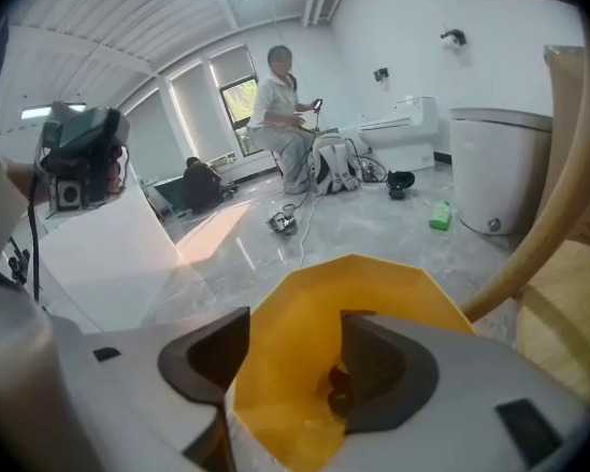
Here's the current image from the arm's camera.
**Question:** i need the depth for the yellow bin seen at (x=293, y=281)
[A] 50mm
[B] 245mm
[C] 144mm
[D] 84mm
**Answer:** [B]

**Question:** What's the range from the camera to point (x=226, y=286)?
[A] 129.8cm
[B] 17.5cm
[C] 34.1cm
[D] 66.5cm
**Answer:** [D]

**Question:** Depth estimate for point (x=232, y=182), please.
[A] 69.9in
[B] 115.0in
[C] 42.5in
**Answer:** [B]

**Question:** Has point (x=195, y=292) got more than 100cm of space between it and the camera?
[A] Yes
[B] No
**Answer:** [B]

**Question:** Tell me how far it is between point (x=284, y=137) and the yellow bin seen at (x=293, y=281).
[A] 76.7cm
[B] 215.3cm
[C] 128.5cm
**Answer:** [C]

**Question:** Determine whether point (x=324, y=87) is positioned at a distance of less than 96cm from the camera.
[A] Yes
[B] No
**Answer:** [B]

